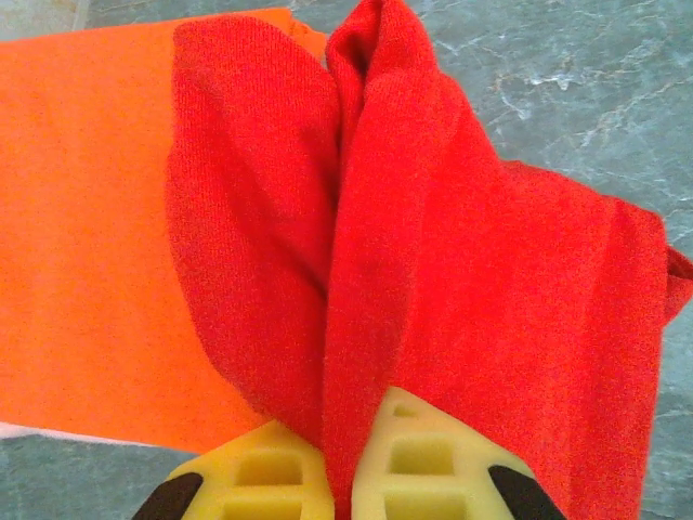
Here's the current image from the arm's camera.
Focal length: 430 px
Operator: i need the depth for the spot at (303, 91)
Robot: Somewhere near 79 millimetres.
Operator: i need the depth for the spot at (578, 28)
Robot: Somewhere near 219 millimetres.
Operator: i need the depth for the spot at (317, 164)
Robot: Somewhere near 80 millimetres.
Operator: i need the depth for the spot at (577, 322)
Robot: Somewhere near 169 millimetres.
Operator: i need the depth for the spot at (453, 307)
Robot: Somewhere near 154 millimetres.
